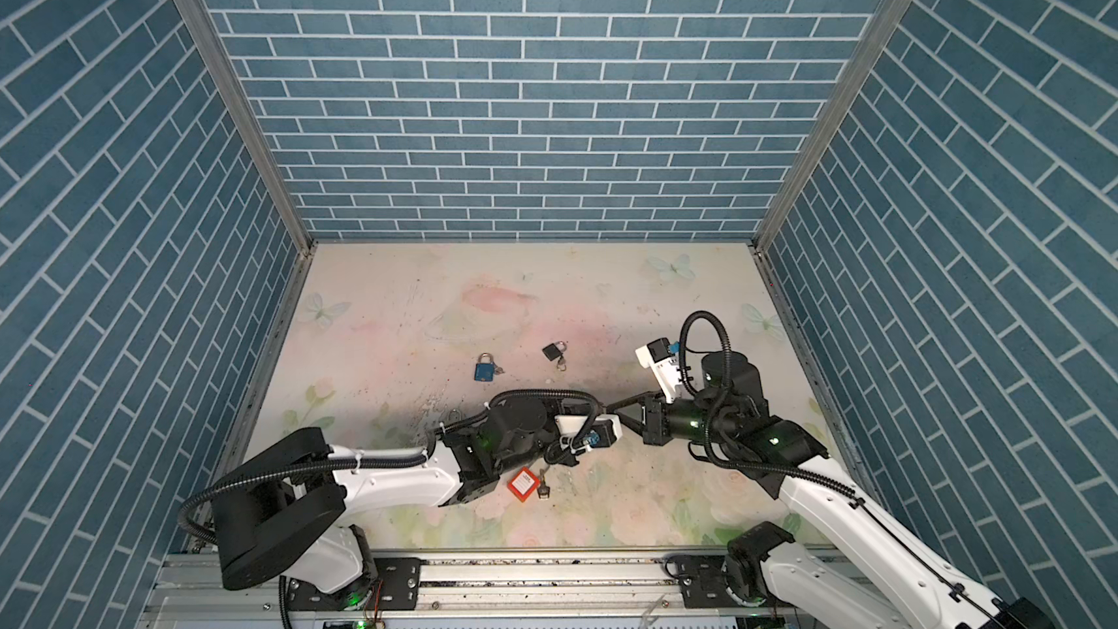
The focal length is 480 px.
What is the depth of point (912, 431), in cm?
80.4
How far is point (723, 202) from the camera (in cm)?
118.6
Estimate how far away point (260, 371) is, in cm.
105.2
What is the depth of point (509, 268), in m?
1.19
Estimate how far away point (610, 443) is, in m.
0.63
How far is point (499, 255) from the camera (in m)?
1.22
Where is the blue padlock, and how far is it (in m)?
(484, 370), 0.993 m
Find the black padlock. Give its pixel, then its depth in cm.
(552, 351), 102.6 cm
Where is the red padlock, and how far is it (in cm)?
(524, 484), 83.9 cm
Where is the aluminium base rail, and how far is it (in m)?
(652, 609), 0.732 m
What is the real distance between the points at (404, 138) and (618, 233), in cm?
58.8
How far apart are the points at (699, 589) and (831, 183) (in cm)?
83.1
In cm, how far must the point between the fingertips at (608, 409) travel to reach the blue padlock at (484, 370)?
31.7
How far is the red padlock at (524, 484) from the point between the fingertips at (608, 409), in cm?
21.6
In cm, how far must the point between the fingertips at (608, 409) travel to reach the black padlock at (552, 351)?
28.3
